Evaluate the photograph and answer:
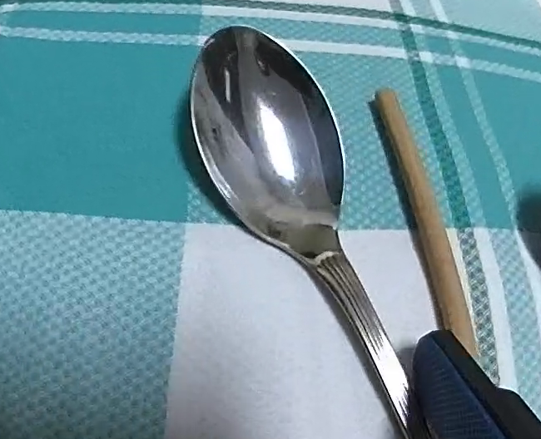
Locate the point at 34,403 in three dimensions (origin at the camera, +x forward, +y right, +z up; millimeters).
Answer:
(102, -52, -43)

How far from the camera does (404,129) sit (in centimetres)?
15.3

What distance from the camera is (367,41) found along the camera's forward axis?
18.1 cm

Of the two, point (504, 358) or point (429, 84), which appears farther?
point (429, 84)

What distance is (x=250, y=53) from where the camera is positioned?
13.4cm

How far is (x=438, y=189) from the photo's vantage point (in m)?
0.148

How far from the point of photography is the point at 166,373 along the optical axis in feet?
0.364

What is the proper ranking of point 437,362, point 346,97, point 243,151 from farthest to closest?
point 346,97 → point 243,151 → point 437,362

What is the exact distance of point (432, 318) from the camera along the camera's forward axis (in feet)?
0.417

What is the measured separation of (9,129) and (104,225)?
4.7 centimetres

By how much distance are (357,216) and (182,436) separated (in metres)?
0.074

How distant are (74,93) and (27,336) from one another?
7.9 centimetres

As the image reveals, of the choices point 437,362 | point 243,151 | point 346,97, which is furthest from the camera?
point 346,97

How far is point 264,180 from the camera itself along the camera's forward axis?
0.127 m

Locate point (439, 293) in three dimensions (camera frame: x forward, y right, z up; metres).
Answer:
(0.129, 0.044, -0.020)

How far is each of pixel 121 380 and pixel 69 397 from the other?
13 millimetres

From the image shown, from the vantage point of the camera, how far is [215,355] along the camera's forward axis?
115mm

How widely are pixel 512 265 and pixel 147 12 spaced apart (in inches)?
5.92

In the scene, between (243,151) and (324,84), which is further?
(324,84)

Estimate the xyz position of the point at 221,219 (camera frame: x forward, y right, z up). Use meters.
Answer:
(0.134, -0.013, 0.000)

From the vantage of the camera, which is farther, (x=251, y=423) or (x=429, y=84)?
(x=429, y=84)

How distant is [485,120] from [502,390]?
0.109m

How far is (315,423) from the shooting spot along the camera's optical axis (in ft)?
0.361
